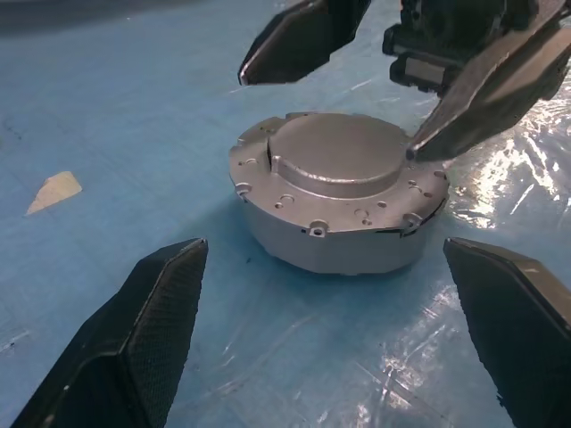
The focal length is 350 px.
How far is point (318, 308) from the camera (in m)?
0.144
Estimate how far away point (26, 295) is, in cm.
14.5
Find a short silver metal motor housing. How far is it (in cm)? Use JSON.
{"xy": [337, 202], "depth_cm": 13.0}
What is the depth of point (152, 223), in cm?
17.8
